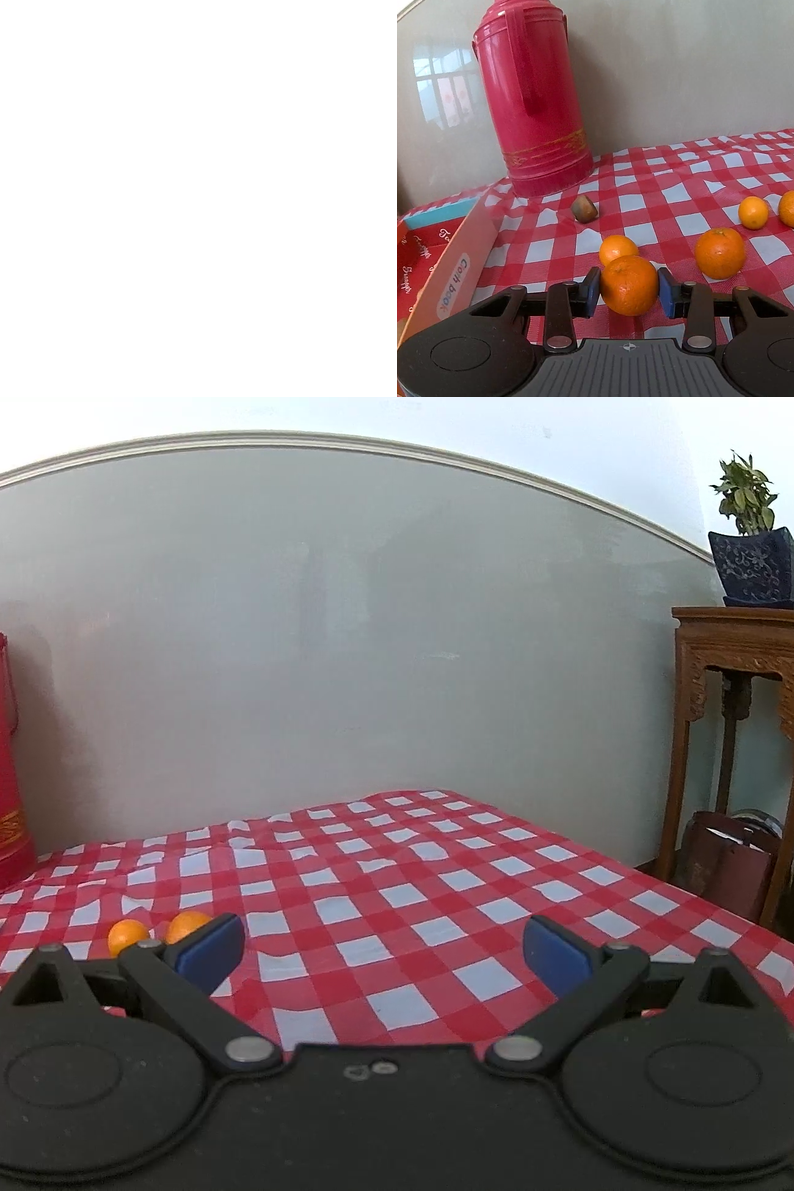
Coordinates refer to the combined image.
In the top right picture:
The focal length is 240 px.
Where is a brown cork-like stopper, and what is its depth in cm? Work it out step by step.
Pixel: (583, 209)
Edges: (574, 201), (595, 219)
Apparent size = √((595 - 574)² + (219 - 201)²) = 28 px
Physical size ≈ 3.1 cm
Depth = focal length · physical size / apparent size = 240 · 3.1 / 28 = 26.6 cm
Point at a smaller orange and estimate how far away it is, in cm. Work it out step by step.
Pixel: (617, 249)
Edges: (599, 254), (633, 242)
Apparent size = √((633 - 599)² + (254 - 242)²) = 36 px
Physical size ≈ 3.0 cm
Depth = focal length · physical size / apparent size = 240 · 3.0 / 36 = 20.0 cm
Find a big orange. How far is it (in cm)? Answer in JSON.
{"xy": [719, 253], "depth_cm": 16.4}
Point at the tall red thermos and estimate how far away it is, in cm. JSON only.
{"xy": [534, 100], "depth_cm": 27.0}
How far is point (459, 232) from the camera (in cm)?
19.1
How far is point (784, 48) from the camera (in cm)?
37.3
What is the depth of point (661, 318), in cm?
15.9
